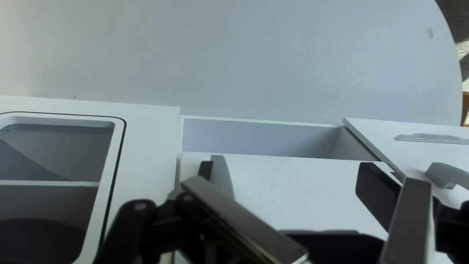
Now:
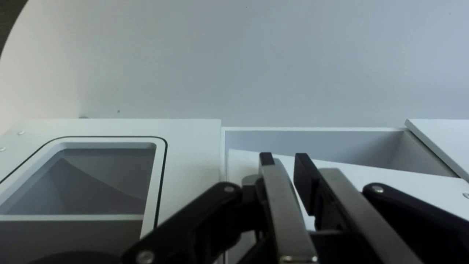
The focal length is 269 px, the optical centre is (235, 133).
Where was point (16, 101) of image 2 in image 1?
out of view
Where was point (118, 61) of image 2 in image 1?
[79, 44]
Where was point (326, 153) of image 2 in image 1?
[276, 145]
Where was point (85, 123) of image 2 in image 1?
[39, 100]
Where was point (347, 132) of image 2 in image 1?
[295, 126]
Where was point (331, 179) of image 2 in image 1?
on the gripper
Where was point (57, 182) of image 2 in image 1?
[3, 157]
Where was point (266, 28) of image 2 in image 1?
[227, 27]
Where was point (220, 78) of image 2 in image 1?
[181, 70]
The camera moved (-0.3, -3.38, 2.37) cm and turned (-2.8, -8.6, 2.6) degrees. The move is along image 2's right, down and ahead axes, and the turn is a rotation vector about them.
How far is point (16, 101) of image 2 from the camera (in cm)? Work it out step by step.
Same point in image 1: out of view, so can't triangulate
Depth by eye ≈ 39.5 cm
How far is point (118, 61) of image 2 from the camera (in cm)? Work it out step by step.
Same point in image 1: (79, 44)
Lens distortion: small
Without the rotation = (79, 44) rotated by (2.8, 8.6, -2.6) degrees = (123, 42)
Disparity in y = 42 − 61 = -19 px
Pixels from centre = 42 − 133 = -91 px
Depth = (focal length × move down − pixels from centre × move ahead) ÷ disparity = (269 × (-3.38) − (-91) × 2.37) ÷ (-19) = (-909.22 − (-215.67)) ÷ (-19) = -693.55 ÷ (-19) = 36.5 cm
